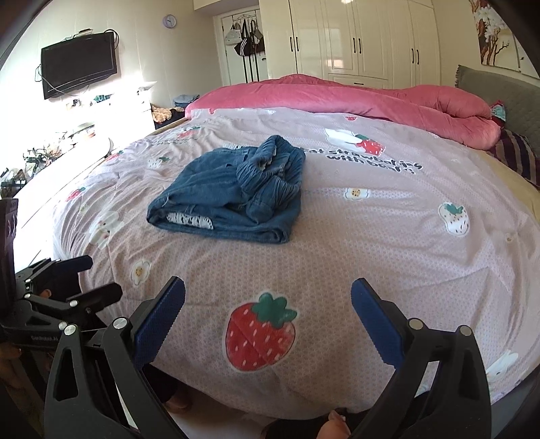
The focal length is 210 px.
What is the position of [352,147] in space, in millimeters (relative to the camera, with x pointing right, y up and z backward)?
(184, 163, -406)

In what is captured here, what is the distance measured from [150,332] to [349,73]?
9.550ft

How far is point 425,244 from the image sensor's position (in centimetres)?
17.2

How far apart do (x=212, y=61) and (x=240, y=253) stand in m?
3.634

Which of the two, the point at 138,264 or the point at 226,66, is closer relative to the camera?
the point at 138,264

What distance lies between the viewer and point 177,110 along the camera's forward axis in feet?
5.425

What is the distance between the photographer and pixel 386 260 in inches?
6.70

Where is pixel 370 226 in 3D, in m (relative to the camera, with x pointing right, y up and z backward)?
(0.112, -0.004, -0.210)

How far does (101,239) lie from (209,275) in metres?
0.221

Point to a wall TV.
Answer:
(79, 67)

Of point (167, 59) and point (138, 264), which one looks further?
point (167, 59)

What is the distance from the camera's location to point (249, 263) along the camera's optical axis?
7.59 inches

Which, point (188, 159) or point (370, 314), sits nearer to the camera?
point (370, 314)

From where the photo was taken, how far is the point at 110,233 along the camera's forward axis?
0.852 ft

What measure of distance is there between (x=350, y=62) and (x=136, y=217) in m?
2.831

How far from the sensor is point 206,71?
247.3 centimetres

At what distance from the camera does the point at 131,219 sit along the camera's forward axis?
10.81 inches

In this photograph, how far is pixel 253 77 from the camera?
9.277 feet
